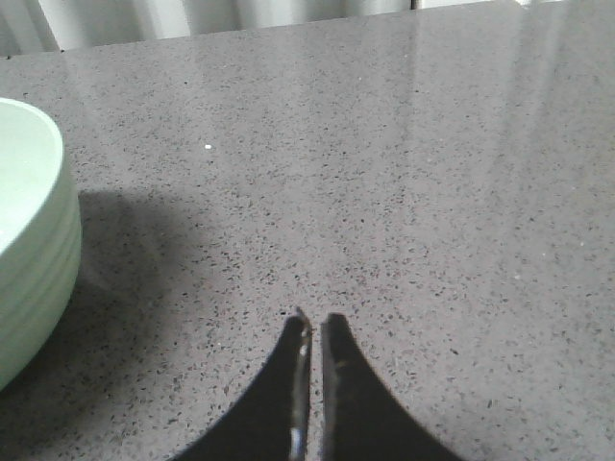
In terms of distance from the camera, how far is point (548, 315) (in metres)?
0.238

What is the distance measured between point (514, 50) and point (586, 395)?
361 mm

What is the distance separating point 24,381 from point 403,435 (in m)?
0.233

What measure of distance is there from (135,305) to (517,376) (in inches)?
7.84

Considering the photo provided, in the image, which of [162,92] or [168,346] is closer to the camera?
[168,346]

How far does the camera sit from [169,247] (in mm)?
298

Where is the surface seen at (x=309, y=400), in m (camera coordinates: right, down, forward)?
(0.000, 0.033, 0.087)

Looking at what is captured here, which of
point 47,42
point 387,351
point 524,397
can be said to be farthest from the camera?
point 47,42

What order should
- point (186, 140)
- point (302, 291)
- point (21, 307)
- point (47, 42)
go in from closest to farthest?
point (21, 307)
point (302, 291)
point (186, 140)
point (47, 42)

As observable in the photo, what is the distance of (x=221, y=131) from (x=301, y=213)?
131mm

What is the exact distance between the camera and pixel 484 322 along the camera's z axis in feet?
0.782

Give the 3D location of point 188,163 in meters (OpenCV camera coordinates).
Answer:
(-0.095, -0.044, 0.366)

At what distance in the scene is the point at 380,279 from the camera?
265 millimetres

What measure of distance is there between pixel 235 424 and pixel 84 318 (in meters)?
0.222

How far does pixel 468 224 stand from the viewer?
0.955 feet

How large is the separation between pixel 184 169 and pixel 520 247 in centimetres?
24.1

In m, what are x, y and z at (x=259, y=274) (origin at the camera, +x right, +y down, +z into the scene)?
(-0.030, 0.031, 0.275)

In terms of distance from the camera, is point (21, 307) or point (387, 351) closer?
point (21, 307)

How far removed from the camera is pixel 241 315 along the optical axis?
0.254m

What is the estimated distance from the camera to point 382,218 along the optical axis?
0.301 meters

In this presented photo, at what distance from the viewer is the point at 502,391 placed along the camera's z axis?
8.30 inches

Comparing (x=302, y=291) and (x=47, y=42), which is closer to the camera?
(x=302, y=291)

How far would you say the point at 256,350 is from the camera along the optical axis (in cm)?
23.7
